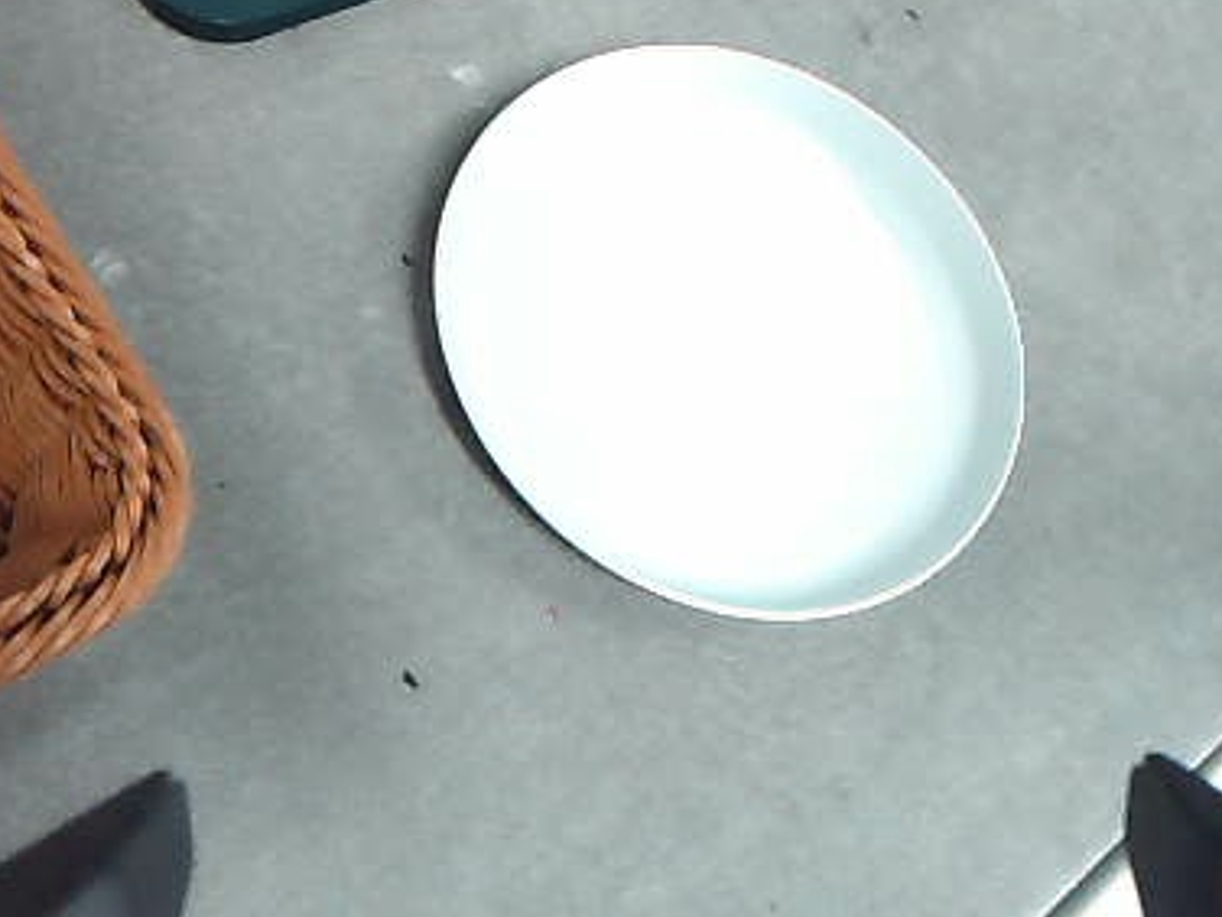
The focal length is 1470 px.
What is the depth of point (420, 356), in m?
0.419
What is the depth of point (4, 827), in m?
0.341
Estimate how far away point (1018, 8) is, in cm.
55.2
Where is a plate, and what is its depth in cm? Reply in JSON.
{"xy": [729, 336], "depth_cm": 45.2}
